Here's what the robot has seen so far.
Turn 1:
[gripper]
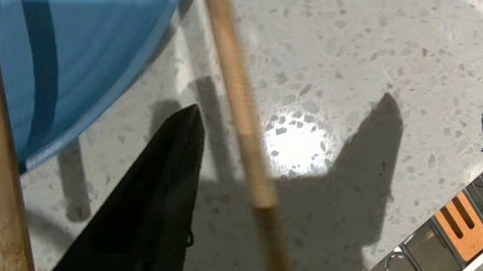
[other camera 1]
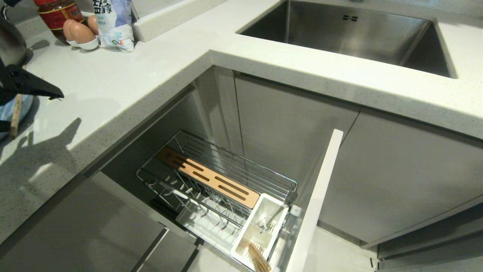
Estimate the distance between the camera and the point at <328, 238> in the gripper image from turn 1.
Around 6.8 inches.

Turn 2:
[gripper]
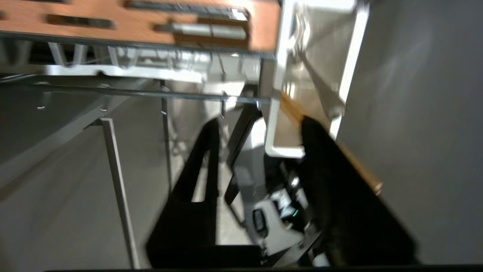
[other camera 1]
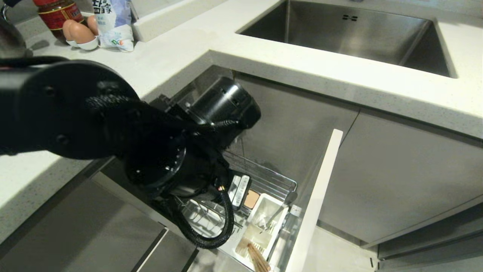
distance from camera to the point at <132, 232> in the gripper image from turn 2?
It's about 22.8 inches away.

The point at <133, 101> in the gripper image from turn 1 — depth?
I'd estimate 6.8 inches.

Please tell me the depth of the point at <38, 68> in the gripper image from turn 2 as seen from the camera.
It's roughly 11.9 inches from the lens.

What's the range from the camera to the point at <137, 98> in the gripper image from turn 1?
It's about 6.8 inches away.

